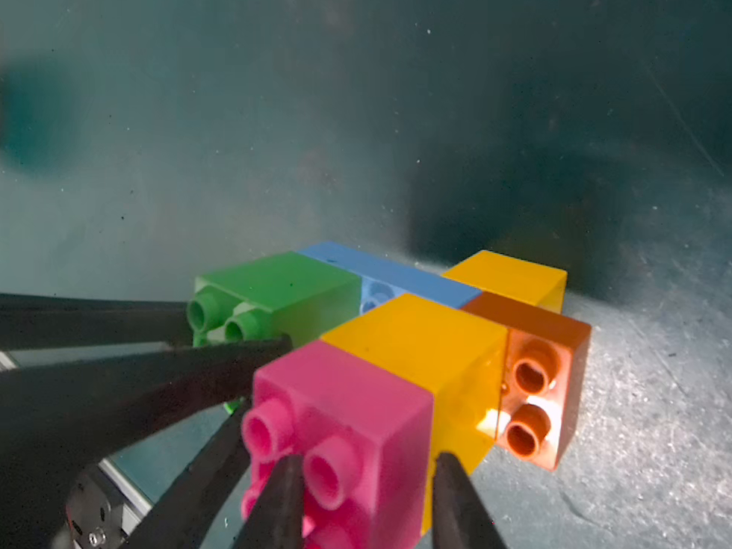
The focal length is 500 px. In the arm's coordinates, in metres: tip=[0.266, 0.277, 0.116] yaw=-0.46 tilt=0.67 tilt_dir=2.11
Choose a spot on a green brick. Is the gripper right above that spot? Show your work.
Green brick: at (287, 294)
Where the gripper would land: (358, 488)
Error right in the picture ≈ -0.046 m
Error up in the picture ≈ 0.020 m
Picture right, in the arm's axes = (cos(yaw), sin(yaw)) = (cos(-0.46), sin(-0.46)) = (0.896, -0.444)
Picture up, in the arm's axes = (-sin(yaw), cos(yaw)) = (0.444, 0.896)
Move = error right × picture right + error up × picture up = -0.046 × (0.896, -0.444) + 0.020 × (0.444, 0.896) = (-0.032, 0.038) m
Target = tip + move = (0.266, 0.277) + (-0.032, 0.038) = (0.234, 0.315) m
Distance to move = √((-0.032)² + 0.038²) = 0.050 m
Lined up (within 0.02 m)? 0.050 ≥ 0.02, so no
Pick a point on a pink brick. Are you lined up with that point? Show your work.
Pink brick: at (337, 412)
Where the gripper would land: (358, 488)
Error right in the picture ≈ -0.001 m
Error up in the picture ≈ 0.016 m
Picture right, in the arm's axes = (cos(yaw), sin(yaw)) = (cos(-0.46), sin(-0.46)) = (0.896, -0.444)
Picture up, in the arm's axes = (-sin(yaw), cos(yaw)) = (0.444, 0.896)
Move = error right × picture right + error up × picture up = -0.001 × (0.896, -0.444) + 0.016 × (0.444, 0.896) = (0.006, 0.015) m
Target = tip + move = (0.266, 0.277) + (0.006, 0.015) = (0.272, 0.292) m
Distance to move = √(0.006² + 0.015²) = 0.016 m
Lined up (within 0.02 m)? 0.016 < 0.02, so yes
